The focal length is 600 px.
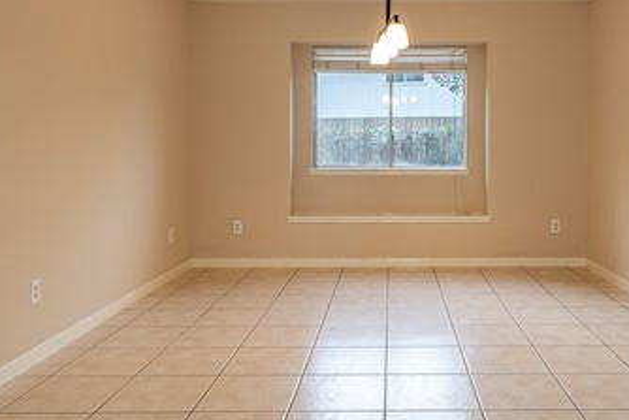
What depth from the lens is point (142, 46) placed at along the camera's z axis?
4.56m

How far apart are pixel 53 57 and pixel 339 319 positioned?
231 centimetres

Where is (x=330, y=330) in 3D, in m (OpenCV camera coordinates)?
(0.11, 0.72, 3.80)

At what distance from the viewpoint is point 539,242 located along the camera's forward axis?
17.9ft

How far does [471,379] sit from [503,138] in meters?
3.02

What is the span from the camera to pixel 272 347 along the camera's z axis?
3.53 meters

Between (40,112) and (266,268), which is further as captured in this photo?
(266,268)

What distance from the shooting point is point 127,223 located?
14.6 feet

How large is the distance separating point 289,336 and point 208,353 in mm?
489

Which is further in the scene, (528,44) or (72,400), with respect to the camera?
(528,44)

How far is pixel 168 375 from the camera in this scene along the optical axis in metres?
3.19

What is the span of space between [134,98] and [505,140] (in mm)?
3199

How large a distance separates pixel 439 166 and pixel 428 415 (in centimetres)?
364

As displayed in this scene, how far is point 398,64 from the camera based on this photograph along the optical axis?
228 inches

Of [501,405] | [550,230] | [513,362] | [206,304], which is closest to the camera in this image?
[501,405]

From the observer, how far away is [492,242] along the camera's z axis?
5508mm

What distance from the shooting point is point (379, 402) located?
2742 millimetres

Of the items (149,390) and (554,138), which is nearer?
(149,390)

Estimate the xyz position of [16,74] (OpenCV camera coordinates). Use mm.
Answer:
(-1465, -686, 3103)

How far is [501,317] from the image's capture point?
395 cm

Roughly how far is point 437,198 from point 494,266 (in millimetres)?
857

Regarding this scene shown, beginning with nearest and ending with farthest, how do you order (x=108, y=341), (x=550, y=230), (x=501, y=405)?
1. (x=501, y=405)
2. (x=108, y=341)
3. (x=550, y=230)

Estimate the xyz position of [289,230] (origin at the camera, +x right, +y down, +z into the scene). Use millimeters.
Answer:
(-214, 173, 5703)
